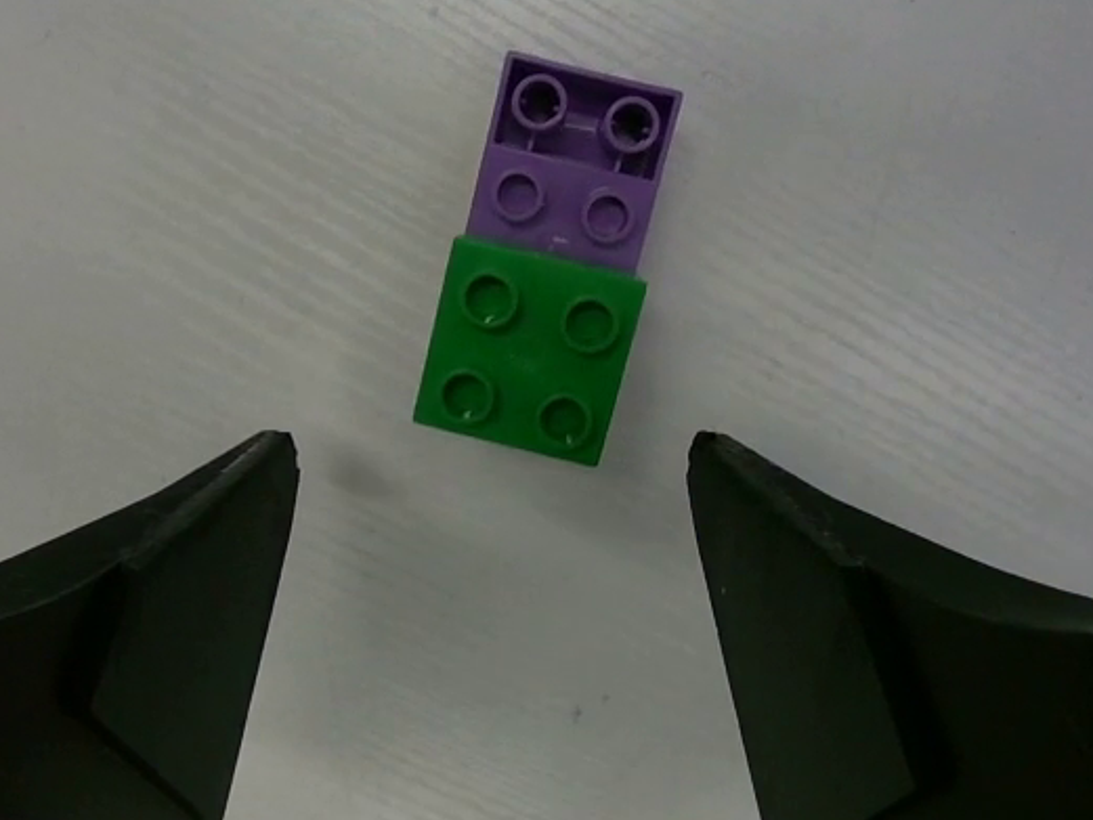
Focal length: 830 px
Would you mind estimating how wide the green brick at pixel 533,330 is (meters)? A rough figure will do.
Around 0.03 m, I'd say.

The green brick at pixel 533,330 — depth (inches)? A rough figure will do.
Maybe 5 in.

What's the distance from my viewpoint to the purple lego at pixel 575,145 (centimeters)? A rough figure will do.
Its depth is about 15 cm.

